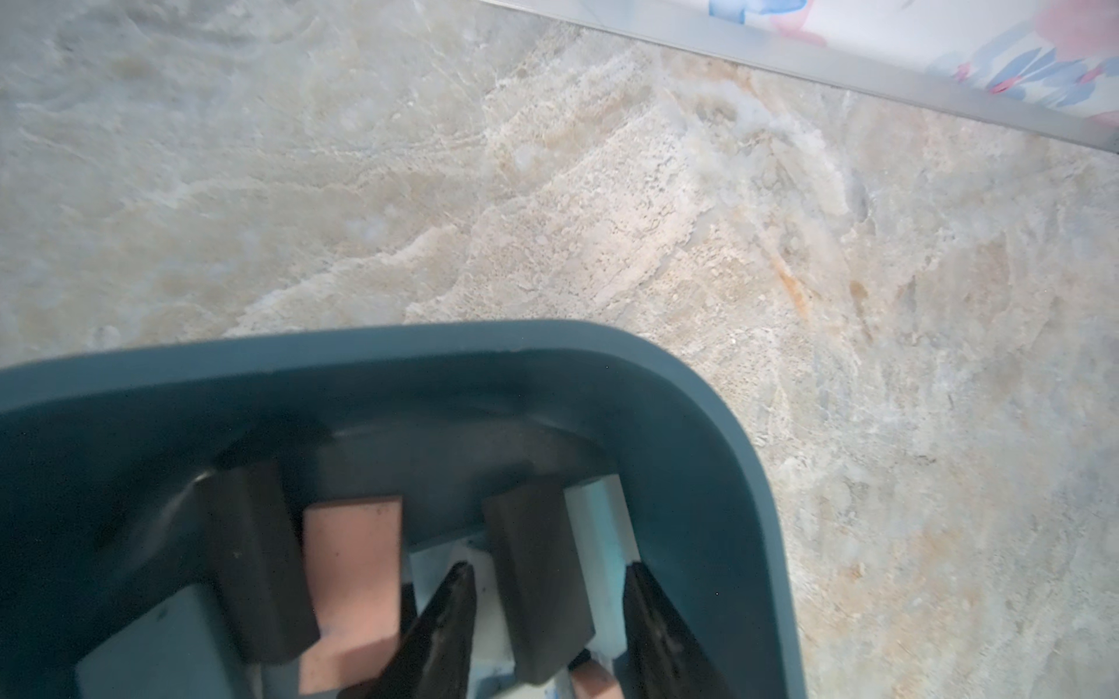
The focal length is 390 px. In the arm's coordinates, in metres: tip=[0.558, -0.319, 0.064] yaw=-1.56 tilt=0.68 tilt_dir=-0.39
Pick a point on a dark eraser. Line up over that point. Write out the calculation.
Dark eraser: at (539, 617)
Going straight down, the gripper lands at: (535, 556)
Gap right in the image ~ 0.002 m
Gap up in the image ~ -0.015 m
Image right, in the arm's axes = (cos(yaw), sin(yaw)) = (cos(-1.56), sin(-1.56)) = (0.011, -1.000)
Image up, in the arm's axes = (-sin(yaw), cos(yaw)) = (1.000, 0.011)
Move = gap right * image right + gap up * image up = 0.002 * (0.011, -1.000) + (-0.015) * (1.000, 0.011) = (-0.015, -0.002) m
Goal = tip + move = (0.558, -0.319) + (-0.015, -0.002) = (0.543, -0.321) m
Distance to move = sqrt((-0.015)**2 + (-0.002)**2) = 0.015 m
Lined up to begin with (within 0.02 m)? 0.015 < 0.02, so yes
